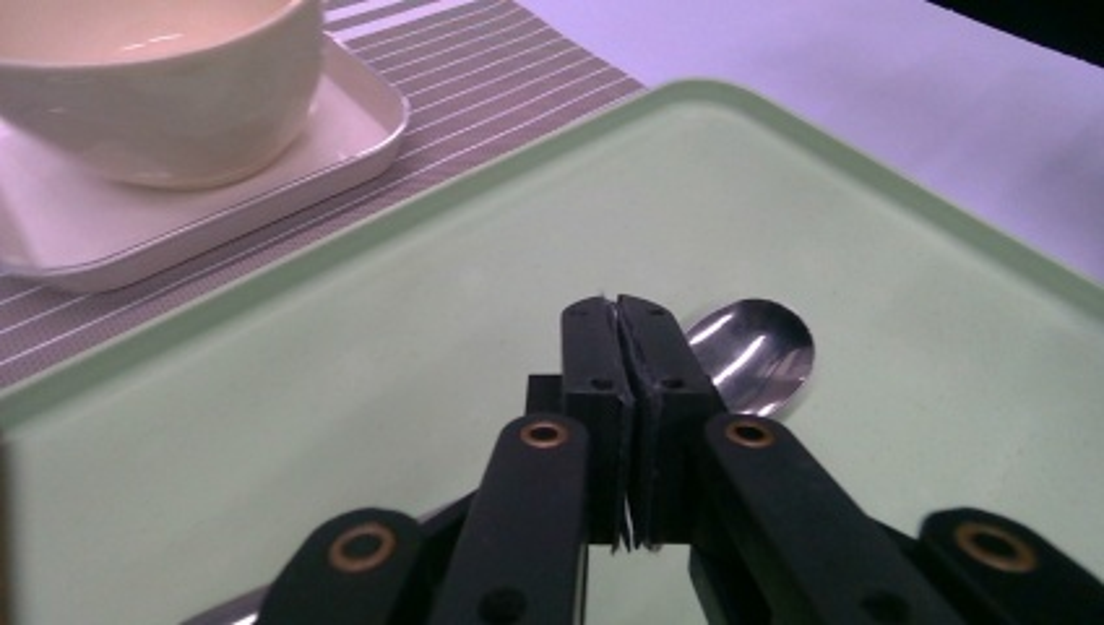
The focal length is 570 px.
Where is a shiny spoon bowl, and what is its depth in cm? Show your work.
Pixel: (748, 342)
Opposite edges: (728, 305), (788, 400)
Apparent span = sqrt((788 - 728)^2 + (400 - 305)^2) = 112 px
Actual span: about 3.6 cm
Distance = focal length * actual span / apparent span = 570 * 3.6 / 112 = 18.3 cm
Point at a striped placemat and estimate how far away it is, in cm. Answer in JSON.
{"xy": [496, 79], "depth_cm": 28.8}
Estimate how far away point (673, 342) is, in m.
0.09
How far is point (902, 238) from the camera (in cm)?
23.5
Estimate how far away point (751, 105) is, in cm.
27.6
